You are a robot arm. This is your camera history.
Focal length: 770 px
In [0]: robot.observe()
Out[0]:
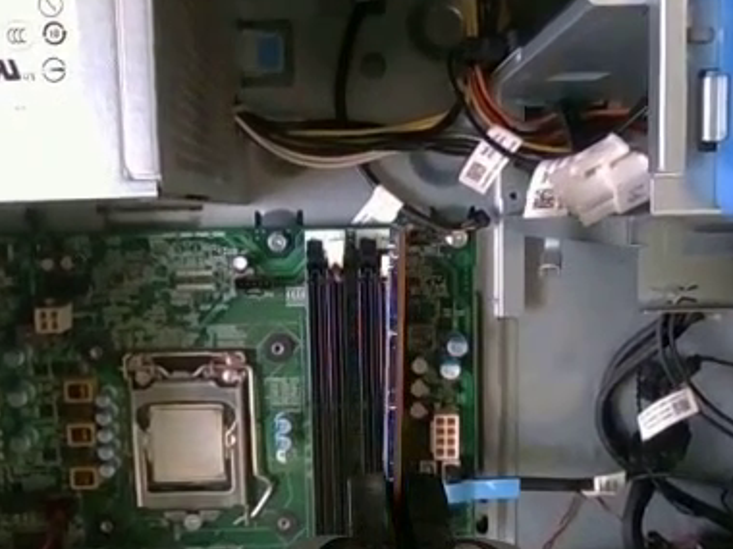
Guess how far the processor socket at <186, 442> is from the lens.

About 30.9 cm

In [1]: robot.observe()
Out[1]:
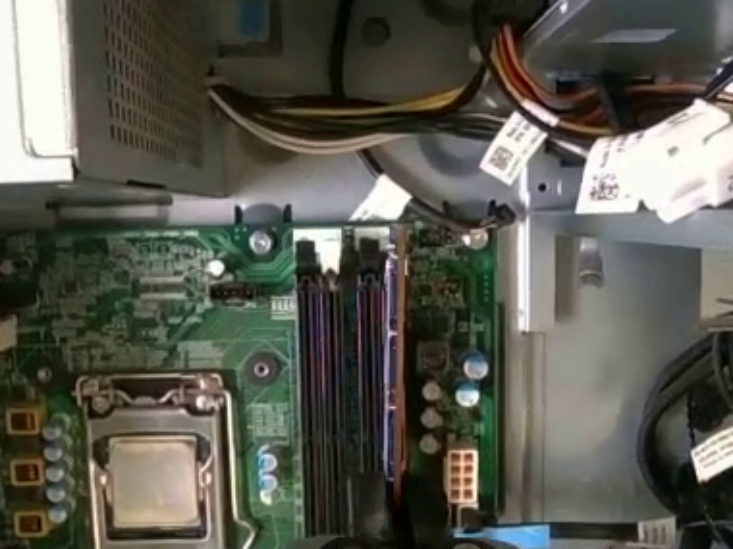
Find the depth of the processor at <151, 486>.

About 25.7 cm

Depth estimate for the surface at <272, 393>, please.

About 26.2 cm

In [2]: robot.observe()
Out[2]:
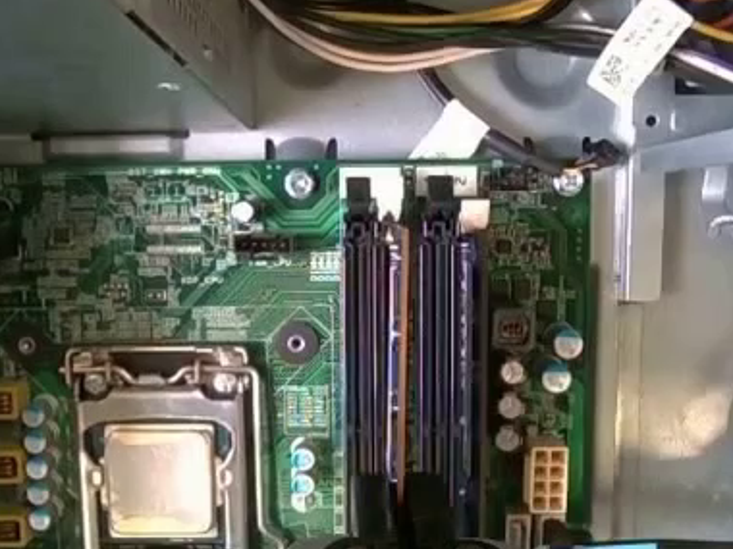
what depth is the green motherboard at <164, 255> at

About 20.7 cm

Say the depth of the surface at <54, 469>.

About 20.7 cm

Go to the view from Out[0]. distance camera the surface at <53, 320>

About 29.9 cm

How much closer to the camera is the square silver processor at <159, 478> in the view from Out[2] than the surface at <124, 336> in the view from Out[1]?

5.1 cm

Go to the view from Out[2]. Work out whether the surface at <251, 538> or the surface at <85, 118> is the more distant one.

The surface at <251, 538>

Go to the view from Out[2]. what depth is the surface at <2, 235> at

About 20.4 cm

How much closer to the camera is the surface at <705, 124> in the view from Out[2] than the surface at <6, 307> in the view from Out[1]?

4.2 cm

